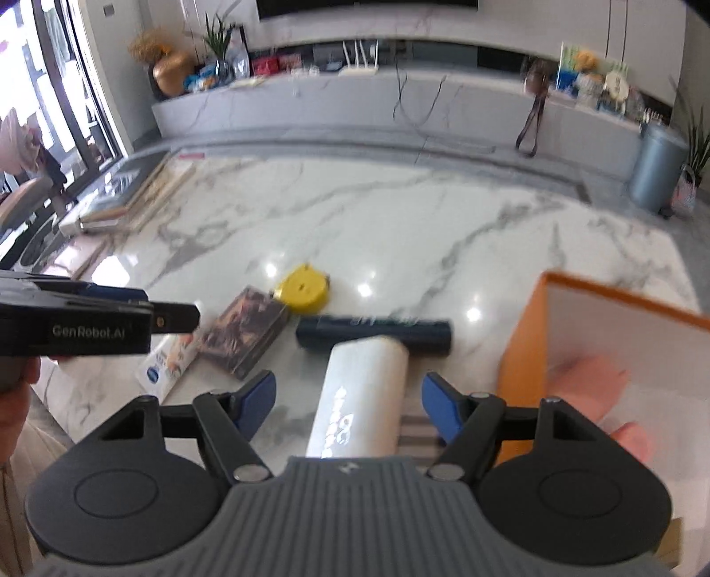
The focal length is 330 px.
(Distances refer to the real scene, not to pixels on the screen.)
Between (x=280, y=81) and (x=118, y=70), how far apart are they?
4.609 ft

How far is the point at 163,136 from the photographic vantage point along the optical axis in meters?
2.06

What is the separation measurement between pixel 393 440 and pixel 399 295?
0.16 meters

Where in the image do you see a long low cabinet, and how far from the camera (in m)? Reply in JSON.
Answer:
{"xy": [340, 104], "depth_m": 1.504}

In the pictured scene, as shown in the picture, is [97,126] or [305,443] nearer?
[305,443]

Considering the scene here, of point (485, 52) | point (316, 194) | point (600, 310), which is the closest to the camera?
point (600, 310)

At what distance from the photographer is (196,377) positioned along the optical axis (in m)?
0.29

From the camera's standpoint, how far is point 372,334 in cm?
27.2

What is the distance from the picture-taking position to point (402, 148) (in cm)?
139.3

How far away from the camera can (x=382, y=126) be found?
152.9 cm

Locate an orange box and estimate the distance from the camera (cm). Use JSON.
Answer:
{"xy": [524, 355], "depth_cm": 19.4}

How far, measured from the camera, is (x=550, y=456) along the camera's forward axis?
61 mm

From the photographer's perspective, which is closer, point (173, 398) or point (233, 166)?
point (173, 398)

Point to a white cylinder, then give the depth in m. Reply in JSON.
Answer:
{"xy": [364, 391], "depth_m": 0.229}

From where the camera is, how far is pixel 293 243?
0.41 meters

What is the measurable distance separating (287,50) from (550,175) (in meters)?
1.61

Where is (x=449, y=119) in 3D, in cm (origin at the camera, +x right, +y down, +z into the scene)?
(47.0, -85.6, 137.2)

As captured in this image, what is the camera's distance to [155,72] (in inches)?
62.11

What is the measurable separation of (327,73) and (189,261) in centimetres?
154.1

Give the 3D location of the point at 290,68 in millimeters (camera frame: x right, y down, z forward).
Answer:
(-357, -1380, 1622)

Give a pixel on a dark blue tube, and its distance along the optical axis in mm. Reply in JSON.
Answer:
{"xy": [377, 333], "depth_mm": 272}
